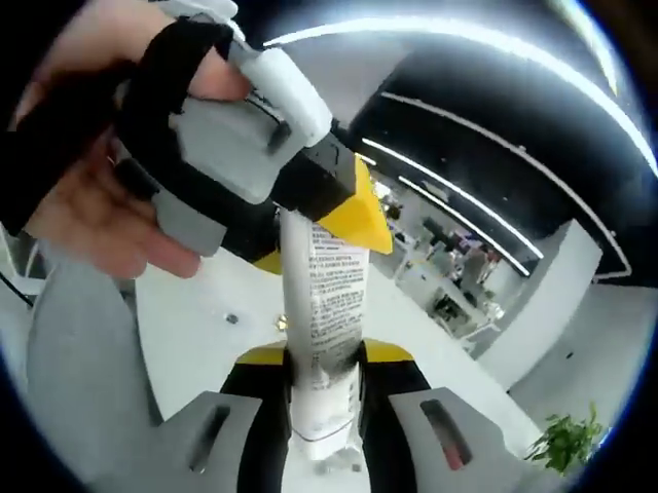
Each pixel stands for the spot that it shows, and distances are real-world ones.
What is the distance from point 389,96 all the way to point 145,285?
369.5 cm

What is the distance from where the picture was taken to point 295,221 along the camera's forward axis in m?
0.08

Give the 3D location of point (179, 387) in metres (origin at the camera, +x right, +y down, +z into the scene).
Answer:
(-0.206, 0.197, 0.206)

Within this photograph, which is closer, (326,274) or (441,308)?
(326,274)

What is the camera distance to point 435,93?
2.04 metres

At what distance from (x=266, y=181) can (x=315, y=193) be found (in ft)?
0.05

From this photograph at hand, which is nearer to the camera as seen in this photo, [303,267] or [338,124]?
[303,267]

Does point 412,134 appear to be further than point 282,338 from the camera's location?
Yes

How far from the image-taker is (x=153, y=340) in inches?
9.34

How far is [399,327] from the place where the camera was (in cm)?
76.7

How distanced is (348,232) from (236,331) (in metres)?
0.37

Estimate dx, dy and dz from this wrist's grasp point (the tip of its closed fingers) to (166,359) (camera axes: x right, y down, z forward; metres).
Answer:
(-0.250, 0.112, 0.100)

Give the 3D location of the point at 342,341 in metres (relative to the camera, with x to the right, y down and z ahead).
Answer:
(0.008, 0.044, 0.096)

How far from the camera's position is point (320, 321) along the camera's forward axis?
0.293 ft

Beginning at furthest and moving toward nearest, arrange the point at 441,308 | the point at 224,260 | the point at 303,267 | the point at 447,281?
the point at 441,308 → the point at 447,281 → the point at 224,260 → the point at 303,267

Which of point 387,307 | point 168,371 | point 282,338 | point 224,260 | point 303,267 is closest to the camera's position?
point 303,267

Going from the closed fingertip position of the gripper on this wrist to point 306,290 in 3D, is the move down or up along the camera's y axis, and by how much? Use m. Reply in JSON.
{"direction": "up", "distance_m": 0.038}

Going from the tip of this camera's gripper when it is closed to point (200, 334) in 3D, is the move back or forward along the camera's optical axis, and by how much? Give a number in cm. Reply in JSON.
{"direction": "forward", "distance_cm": 18.4}

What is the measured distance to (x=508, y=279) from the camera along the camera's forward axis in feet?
13.26

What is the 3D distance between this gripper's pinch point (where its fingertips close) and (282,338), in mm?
341

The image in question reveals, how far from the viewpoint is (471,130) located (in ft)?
7.43

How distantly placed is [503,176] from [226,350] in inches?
154.63

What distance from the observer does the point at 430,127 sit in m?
3.01

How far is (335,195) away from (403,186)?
6.23 m

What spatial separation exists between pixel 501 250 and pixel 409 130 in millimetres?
3647

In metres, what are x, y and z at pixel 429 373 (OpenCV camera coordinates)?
(0.340, 0.414, 0.573)

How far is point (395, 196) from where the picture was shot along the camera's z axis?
5.80m
